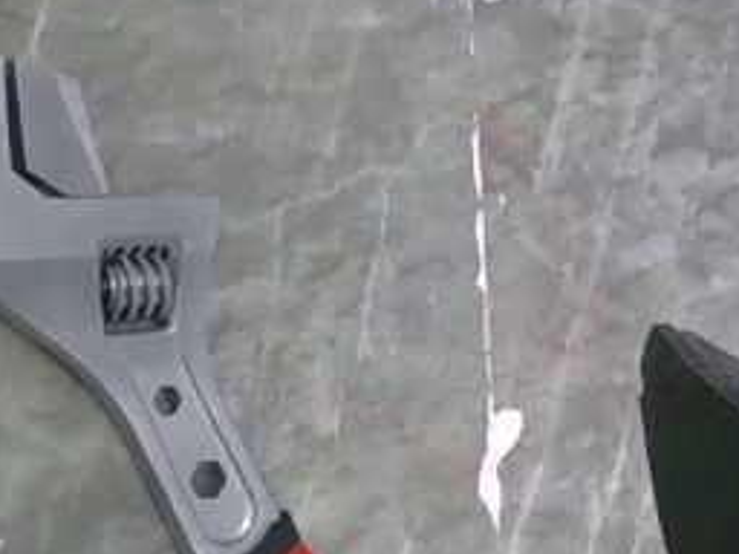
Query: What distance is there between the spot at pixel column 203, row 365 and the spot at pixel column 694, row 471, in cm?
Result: 17.4 centimetres.
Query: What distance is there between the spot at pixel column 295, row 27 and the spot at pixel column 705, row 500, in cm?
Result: 22.0 centimetres.
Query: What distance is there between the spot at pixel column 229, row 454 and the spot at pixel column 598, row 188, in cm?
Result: 15.3 centimetres.
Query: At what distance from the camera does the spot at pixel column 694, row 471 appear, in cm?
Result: 13.1 centimetres.
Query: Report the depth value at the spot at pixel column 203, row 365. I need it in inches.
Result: 11.4 inches.
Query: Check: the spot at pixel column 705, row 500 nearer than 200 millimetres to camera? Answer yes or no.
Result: Yes.
